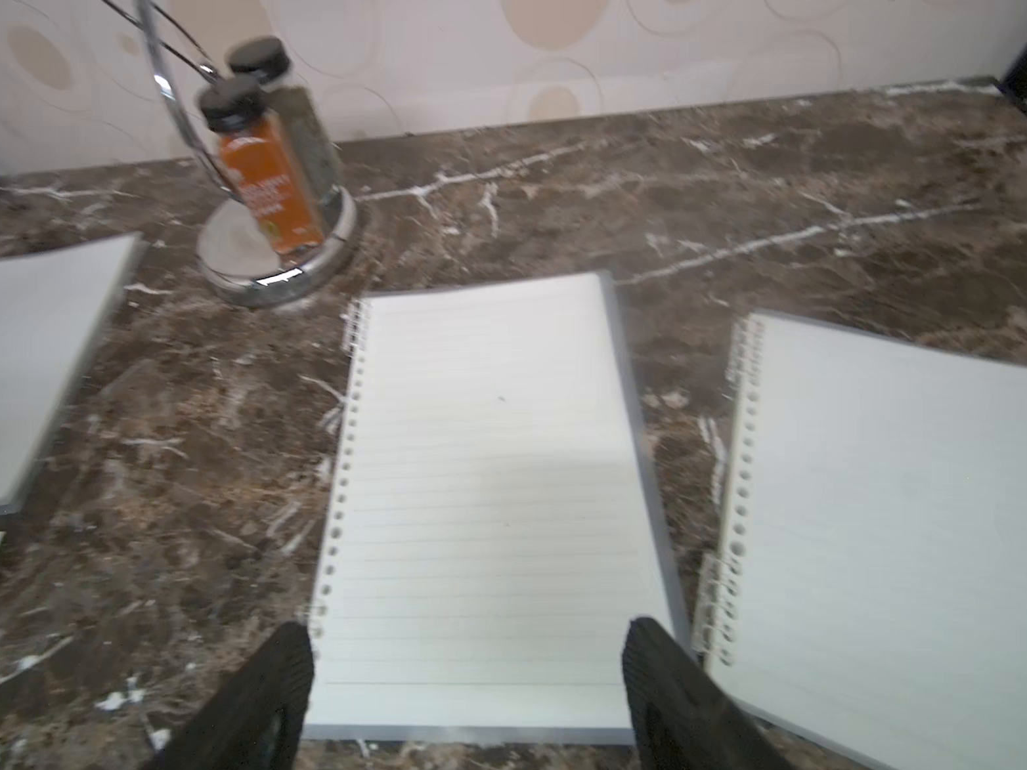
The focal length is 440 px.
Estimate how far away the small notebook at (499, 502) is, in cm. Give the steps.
Real size ≈ 26.0 cm
Opposite edges: (493, 741), (506, 283)
Size in pixels = sqrt((506 - 493)^2 + (741 - 283)^2) = 458 px
Distance from the camera = focal length * real size / size in pixels = 440 * 26.0 / 458 = 25.0 cm
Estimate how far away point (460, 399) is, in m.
0.29
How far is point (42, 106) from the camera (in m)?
0.53
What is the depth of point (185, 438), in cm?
30.7
